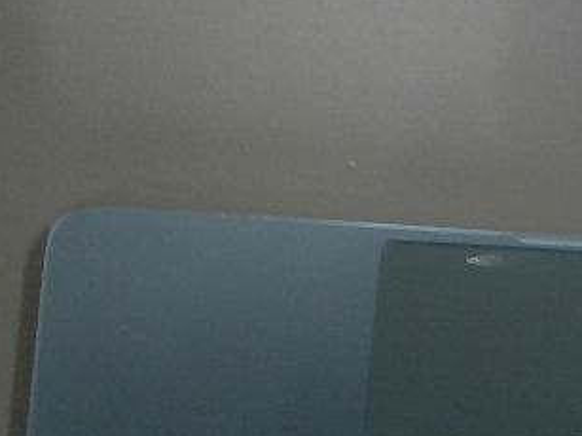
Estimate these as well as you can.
(1) The spot at pixel (510, 186): more than 0.1 metres from the lens or not? Reply YES or NO.
Solution: YES
(2) Range to the spot at pixel (23, 48)? I need it in m. Round it. Tell me briefly.
Solution: 0.22 metres or so.
(3) The spot at pixel (177, 122) is how far from the camera? I need it in m. Round it. Tell me briefly.
Solution: About 0.23 metres from the camera.
(4) Say the depth of the spot at pixel (463, 207). I need it in m. Round it. Tell me briefly.
Solution: Maybe 0.25 metres.
